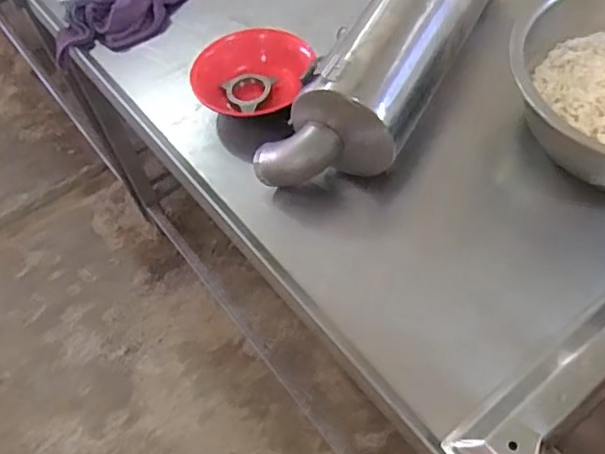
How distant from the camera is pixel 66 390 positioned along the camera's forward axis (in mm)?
1440

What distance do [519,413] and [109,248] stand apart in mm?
1370

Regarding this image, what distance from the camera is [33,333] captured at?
1.52 m

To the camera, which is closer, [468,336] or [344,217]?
[468,336]

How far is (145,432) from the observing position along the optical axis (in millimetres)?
1378

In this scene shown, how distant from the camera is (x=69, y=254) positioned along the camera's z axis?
1.66 m

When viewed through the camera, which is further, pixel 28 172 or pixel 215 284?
pixel 28 172

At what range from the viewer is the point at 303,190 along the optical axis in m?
0.77

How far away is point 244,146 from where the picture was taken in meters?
0.83

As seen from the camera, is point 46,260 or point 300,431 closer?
point 300,431

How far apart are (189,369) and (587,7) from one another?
1.15 meters

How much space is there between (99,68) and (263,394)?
0.82 meters

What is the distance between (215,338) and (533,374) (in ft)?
3.36

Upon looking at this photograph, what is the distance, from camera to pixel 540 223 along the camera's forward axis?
774 mm

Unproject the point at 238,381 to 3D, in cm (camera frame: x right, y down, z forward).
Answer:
(-15.5, 37.5, 142.9)

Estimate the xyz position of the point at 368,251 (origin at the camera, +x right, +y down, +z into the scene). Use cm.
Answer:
(8.5, 3.2, 75.9)

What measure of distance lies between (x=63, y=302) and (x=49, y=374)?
0.659 ft

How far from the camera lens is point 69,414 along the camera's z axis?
4.616ft

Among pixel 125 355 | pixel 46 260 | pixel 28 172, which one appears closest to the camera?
pixel 125 355

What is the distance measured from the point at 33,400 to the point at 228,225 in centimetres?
98.1

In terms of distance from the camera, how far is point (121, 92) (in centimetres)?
91.4

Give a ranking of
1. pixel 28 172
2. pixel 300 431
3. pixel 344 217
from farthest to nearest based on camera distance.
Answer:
pixel 28 172 → pixel 300 431 → pixel 344 217

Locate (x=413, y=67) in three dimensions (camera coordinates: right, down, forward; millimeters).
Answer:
(135, -193, 715)
